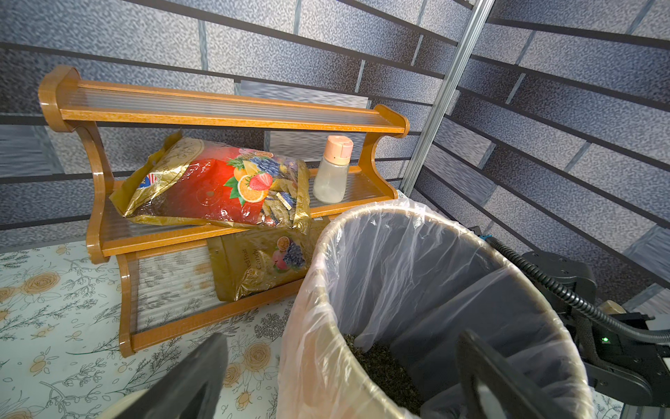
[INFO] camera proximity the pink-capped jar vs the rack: rack
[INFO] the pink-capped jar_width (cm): 5.3
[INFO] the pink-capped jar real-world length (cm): 12.1
